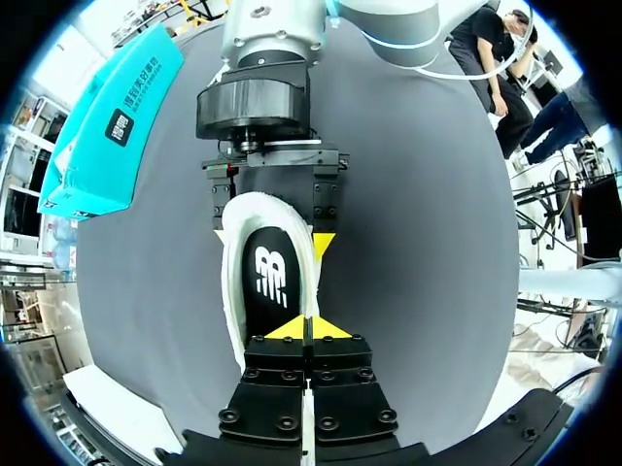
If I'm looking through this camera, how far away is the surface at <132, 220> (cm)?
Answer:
The camera is 25.2 centimetres from the surface at <132, 220>.
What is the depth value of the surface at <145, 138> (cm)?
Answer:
Depth: 26.2 centimetres.
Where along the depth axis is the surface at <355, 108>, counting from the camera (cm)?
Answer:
24.9 centimetres or so.
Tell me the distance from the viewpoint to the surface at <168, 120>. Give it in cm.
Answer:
It's about 26.8 centimetres away.
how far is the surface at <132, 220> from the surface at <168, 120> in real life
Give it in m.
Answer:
Approximately 0.193 metres.
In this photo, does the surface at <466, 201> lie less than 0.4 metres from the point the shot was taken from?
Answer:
Yes
